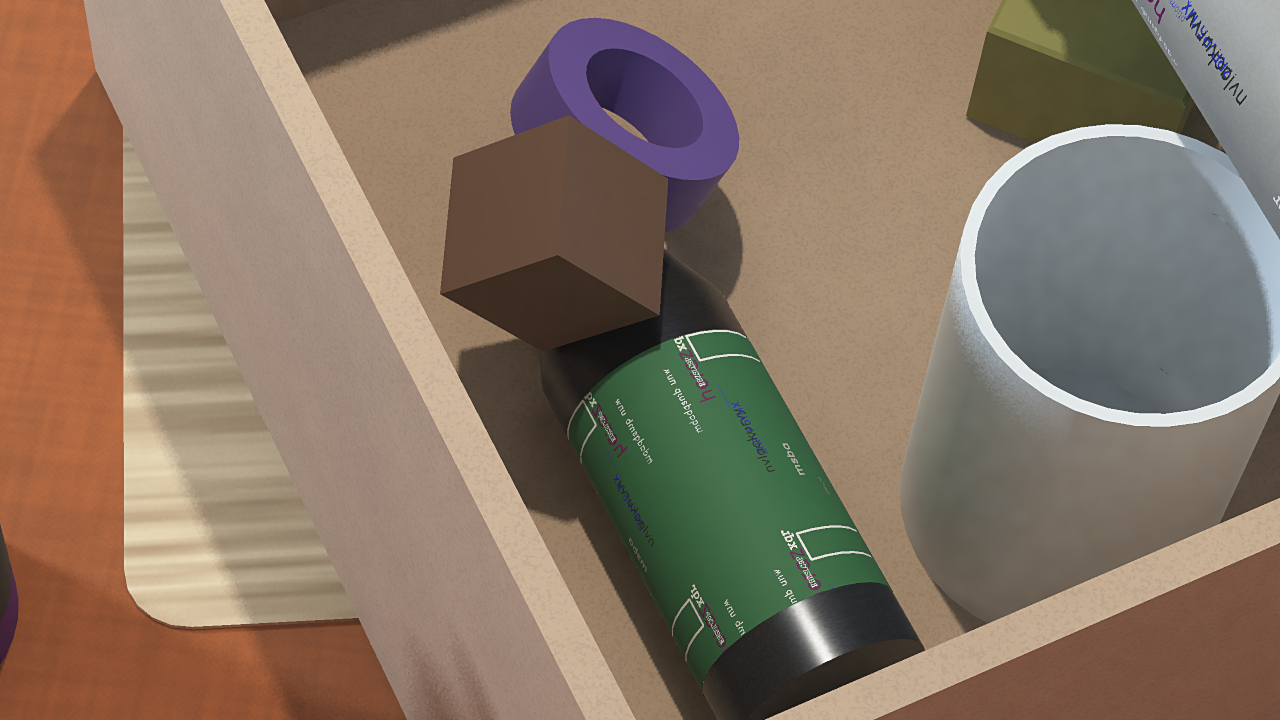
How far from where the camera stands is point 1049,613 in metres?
0.551

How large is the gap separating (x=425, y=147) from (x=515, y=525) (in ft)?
0.837

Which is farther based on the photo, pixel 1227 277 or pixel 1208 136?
pixel 1208 136

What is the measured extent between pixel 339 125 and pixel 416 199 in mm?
30

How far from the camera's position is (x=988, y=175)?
79.8cm

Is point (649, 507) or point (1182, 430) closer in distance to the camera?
point (1182, 430)

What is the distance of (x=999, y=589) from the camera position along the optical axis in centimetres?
72.0

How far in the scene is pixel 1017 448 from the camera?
668 millimetres

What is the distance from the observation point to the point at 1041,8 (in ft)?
2.549

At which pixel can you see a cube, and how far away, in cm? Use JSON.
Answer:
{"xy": [555, 235], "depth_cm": 68.3}

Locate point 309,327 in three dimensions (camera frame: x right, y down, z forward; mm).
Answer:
(-68, -7, 649)

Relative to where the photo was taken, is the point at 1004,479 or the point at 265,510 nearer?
the point at 1004,479

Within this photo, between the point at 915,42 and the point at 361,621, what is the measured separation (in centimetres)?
21.7

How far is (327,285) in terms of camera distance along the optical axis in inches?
24.13

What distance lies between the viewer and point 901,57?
2.675 feet

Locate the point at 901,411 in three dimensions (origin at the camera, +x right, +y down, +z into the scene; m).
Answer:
(0.063, 0.012, 0.762)

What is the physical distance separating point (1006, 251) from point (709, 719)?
126 millimetres

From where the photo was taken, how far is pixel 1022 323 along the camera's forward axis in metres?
0.744
